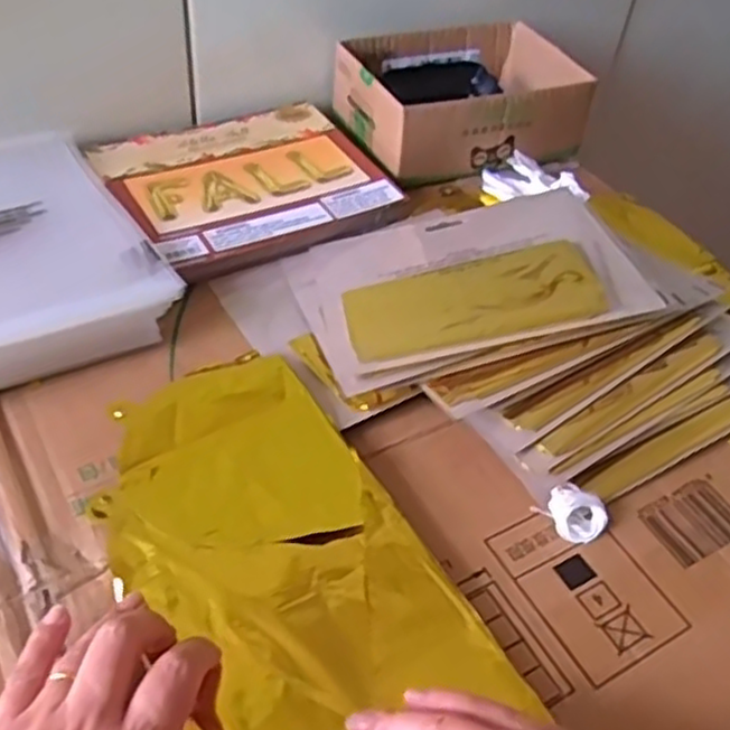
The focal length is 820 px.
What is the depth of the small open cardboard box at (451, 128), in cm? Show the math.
Edges: (334, 112), (597, 82)
True span ≈ 22.4 cm
Span in the image = √((597 − 334)² + (112 − 82)²) = 265 px
Depth = focal length × true span ÷ span in the image = 820 × 22.4 ÷ 265 = 69.3 cm
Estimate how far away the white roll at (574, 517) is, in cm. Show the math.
Edges: (550, 490), (599, 535)
True span ≈ 3.6 cm
Span in the image = √((599 − 550)² + (535 − 490)²) = 67 px
Depth = focal length × true span ÷ span in the image = 820 × 3.6 ÷ 67 = 44.1 cm
